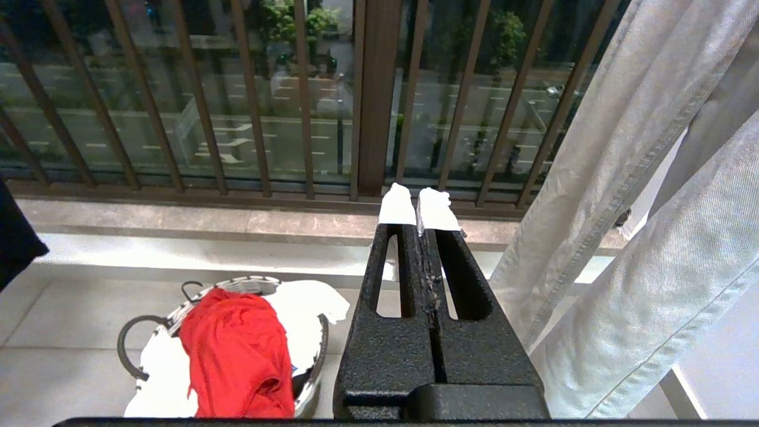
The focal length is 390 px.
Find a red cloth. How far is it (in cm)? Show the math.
Pixel: (233, 337)
Opposite edges: (189, 357), (288, 350)
Span in the image = √((288 - 189)² + (357 - 350)²) = 99 px
True span ≈ 19.5 cm
Depth = focal length · true span / span in the image = 390 · 19.5 / 99 = 76.8 cm
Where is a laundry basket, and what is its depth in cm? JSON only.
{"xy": [259, 285], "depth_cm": 98.3}
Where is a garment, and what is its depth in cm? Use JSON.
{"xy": [22, 247], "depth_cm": 71.8}
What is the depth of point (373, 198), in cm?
122.4
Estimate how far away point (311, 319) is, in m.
0.863
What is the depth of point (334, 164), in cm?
116.4
